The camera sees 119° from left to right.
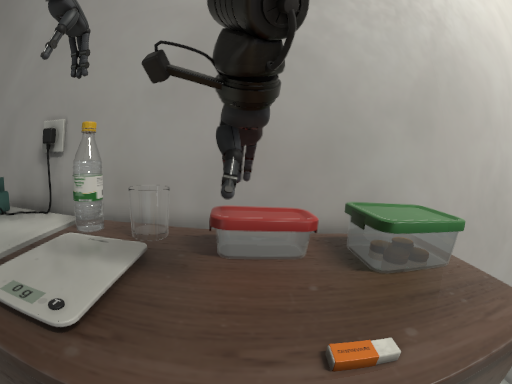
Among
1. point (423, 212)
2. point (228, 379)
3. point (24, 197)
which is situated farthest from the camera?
point (24, 197)

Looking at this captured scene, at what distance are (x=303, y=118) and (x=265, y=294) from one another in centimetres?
37.4

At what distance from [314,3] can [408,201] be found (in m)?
0.55

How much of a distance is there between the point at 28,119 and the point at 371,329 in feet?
2.86

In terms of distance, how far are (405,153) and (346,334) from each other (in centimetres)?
49.3

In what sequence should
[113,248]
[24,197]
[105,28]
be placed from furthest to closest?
[24,197] → [105,28] → [113,248]

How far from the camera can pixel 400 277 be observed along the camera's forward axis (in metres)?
0.30

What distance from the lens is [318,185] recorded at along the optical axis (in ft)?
1.72

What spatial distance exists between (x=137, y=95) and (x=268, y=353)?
0.54m

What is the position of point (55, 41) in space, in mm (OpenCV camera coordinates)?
(-279, -210, 214)

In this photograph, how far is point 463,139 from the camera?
52.7 centimetres

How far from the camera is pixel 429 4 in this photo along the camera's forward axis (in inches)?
18.26

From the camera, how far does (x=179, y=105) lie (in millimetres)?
487

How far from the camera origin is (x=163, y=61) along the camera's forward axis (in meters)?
0.18

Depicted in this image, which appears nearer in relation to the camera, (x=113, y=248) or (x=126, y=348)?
(x=126, y=348)

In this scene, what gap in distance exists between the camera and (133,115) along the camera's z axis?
48.4cm

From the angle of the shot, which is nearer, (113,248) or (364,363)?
(364,363)

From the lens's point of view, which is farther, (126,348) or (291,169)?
(291,169)

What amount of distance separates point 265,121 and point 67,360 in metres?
0.29

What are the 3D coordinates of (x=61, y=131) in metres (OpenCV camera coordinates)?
(-0.488, -0.152, 0.468)

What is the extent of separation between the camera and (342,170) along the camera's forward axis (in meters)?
0.52

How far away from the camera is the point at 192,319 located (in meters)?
0.21

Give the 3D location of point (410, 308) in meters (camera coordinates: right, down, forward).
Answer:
(0.179, 0.135, 0.223)
